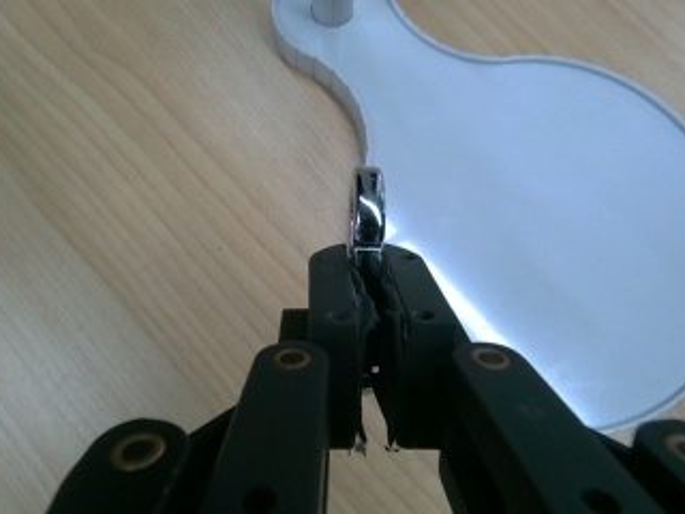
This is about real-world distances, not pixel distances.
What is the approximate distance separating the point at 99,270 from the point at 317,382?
0.578 feet

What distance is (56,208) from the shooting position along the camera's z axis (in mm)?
211

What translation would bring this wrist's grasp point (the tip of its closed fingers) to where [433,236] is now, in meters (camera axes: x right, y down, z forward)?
(0.035, -0.015, 0.091)

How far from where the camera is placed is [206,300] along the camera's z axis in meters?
0.206

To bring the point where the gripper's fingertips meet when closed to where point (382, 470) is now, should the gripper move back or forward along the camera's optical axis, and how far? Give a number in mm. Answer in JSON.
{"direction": "forward", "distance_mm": 85}

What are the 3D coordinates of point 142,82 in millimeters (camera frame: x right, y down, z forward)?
(-99, -86, 224)

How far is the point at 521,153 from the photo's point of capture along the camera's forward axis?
0.214 m

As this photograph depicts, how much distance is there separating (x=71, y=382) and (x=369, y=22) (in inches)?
8.39

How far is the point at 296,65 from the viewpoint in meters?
0.226

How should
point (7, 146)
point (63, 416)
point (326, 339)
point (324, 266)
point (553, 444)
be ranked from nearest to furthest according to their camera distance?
point (553, 444)
point (326, 339)
point (324, 266)
point (63, 416)
point (7, 146)

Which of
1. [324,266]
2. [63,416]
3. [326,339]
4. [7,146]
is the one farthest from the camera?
[7,146]

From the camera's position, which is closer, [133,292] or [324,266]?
[324,266]

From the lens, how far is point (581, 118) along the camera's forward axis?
21.8 cm

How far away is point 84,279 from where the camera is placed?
0.205 meters

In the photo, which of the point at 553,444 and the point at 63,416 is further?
the point at 63,416

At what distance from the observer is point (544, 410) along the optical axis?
0.203ft

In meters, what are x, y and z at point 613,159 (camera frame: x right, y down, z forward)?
(0.122, -0.044, 0.215)

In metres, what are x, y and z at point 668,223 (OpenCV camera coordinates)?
(0.144, -0.015, 0.211)

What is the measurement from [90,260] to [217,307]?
6.3 cm

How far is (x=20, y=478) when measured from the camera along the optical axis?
0.190 m

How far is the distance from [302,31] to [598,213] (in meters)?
0.158

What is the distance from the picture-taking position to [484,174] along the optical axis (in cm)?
21.1

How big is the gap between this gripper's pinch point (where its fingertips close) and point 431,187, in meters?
0.108

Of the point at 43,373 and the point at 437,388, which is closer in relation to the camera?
the point at 437,388

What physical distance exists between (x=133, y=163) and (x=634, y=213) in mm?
230

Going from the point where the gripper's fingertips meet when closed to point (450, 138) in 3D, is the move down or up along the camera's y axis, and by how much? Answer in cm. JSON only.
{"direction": "up", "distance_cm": 6.0}

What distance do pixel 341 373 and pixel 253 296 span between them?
13.4 cm
